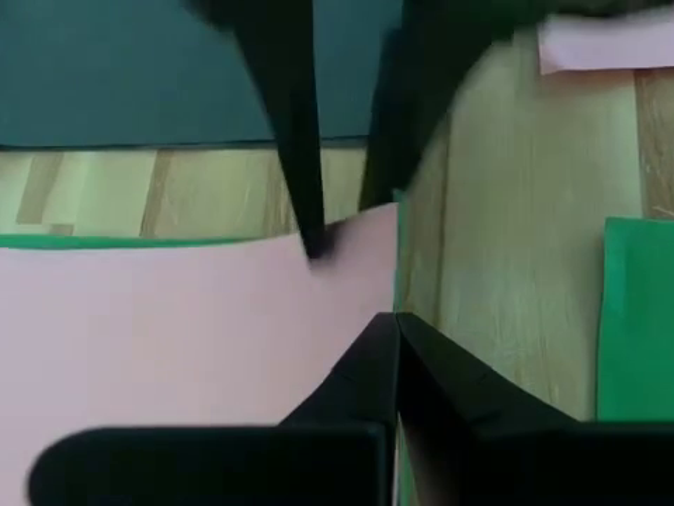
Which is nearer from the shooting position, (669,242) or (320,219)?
(320,219)

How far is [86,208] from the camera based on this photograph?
24.8 centimetres

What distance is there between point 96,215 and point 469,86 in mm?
197

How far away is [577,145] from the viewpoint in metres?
0.170

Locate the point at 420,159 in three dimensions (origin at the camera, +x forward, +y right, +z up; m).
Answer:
(0.122, 0.023, 0.025)

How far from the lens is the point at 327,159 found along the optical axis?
206 mm

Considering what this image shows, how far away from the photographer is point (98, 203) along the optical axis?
246 millimetres

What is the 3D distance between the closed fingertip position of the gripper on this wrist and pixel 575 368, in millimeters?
82

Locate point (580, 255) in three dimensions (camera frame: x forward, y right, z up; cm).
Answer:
(16.1, 8.9, -0.1)

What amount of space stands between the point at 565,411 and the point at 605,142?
0.100 m

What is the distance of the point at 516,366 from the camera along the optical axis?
0.159m

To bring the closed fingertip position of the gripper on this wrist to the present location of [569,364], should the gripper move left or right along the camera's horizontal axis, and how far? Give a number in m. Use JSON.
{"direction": "right", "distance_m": 0.065}

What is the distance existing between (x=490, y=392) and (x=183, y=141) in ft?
0.696

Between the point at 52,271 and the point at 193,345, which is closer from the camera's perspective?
the point at 193,345

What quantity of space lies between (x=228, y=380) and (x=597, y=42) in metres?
0.204

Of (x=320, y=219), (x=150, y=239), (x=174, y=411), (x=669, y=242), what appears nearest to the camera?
(x=320, y=219)

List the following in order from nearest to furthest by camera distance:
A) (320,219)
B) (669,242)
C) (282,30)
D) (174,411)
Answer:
(282,30), (320,219), (669,242), (174,411)

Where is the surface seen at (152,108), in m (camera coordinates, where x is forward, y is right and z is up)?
(0.249, -0.098, 0.077)

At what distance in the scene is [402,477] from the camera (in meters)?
0.162

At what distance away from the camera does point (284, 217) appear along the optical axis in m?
0.206

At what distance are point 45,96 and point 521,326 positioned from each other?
11.58 inches

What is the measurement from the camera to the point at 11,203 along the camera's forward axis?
26.9 centimetres

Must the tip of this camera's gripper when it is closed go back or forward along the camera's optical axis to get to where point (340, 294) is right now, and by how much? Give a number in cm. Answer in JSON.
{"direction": "forward", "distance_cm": 7.4}

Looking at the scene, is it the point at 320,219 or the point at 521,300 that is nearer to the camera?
the point at 320,219

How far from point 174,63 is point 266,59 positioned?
170 millimetres

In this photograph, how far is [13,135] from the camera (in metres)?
0.279

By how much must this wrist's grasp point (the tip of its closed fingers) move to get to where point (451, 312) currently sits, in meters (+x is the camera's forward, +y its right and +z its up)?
(0.063, 0.028, -0.002)
